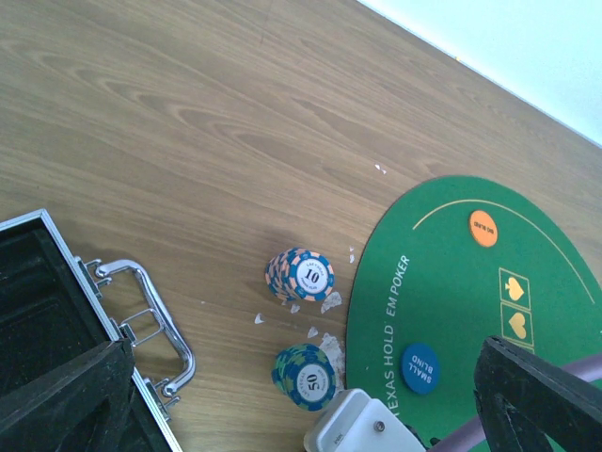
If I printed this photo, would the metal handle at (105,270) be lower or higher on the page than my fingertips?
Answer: Higher.
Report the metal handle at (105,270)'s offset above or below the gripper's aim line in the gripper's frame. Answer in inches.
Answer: Down: 2.6 in.
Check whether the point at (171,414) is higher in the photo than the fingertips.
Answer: No.
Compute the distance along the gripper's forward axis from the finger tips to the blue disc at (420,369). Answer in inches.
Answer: 7.9 in.
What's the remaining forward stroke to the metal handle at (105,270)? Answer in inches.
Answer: 6.0 in.
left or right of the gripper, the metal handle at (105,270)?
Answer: Left.
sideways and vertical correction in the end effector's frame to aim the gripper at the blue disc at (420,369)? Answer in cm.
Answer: Right: 12.0 cm; down: 21.2 cm.
